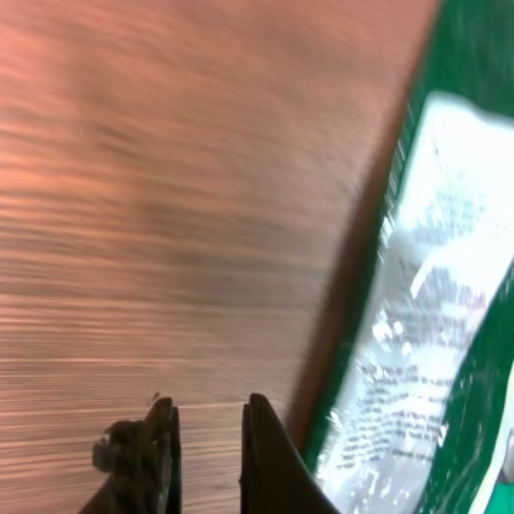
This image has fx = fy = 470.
fingertip offset to the package (cm):
right: 10.5 / down: 7.0 / forward: 6.7
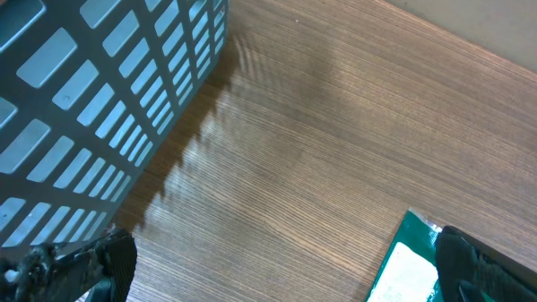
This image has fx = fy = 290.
fingertip offset to the grey basket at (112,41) (cm):
left: 9.5 / up: 5.2 / forward: 9.4
